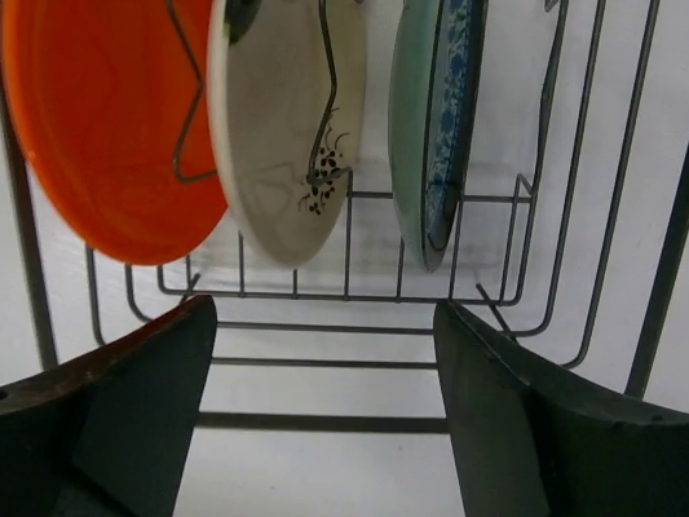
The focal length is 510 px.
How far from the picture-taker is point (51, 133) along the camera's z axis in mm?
165

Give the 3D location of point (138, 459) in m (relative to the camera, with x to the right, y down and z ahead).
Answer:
(-0.038, 0.037, 0.095)

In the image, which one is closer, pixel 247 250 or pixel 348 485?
pixel 247 250

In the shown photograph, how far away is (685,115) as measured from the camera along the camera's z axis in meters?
0.283

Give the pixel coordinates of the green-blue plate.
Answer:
[440, 80]

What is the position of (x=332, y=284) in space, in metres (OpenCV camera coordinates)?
(-0.008, 0.016, 0.312)

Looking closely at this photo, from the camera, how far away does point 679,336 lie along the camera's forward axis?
0.329m

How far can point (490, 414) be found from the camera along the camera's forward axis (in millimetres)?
92

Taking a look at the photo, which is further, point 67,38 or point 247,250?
point 247,250

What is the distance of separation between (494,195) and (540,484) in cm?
24.2

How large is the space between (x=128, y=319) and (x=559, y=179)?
271mm

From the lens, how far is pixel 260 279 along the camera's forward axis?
0.311m

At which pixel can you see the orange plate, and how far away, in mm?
[97,93], 181 mm

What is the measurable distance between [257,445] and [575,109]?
11.34 inches

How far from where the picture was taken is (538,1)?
26.1cm

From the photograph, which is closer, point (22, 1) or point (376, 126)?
point (22, 1)

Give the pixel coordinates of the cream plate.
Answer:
[286,93]

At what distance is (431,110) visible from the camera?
164 millimetres

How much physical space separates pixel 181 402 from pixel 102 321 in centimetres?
22.9

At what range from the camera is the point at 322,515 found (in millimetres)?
371
